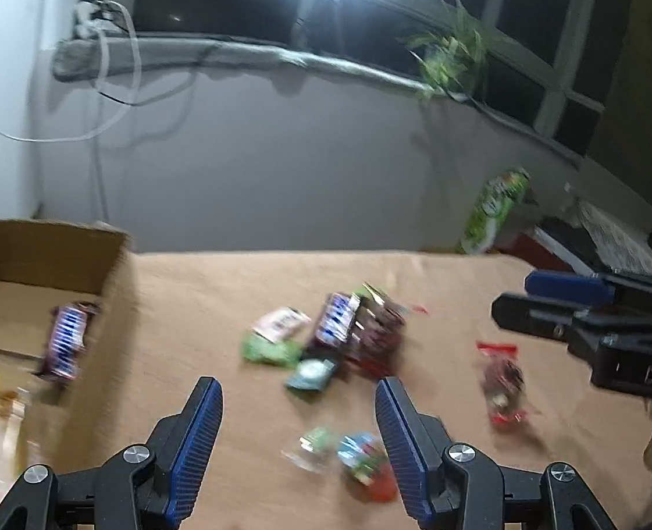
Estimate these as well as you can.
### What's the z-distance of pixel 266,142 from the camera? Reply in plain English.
Around 68.5 cm.

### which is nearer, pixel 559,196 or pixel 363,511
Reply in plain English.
The nearer one is pixel 363,511.

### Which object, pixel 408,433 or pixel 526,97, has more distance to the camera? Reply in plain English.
Probably pixel 526,97.

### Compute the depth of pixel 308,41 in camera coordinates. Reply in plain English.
Depth: 64.8 cm.

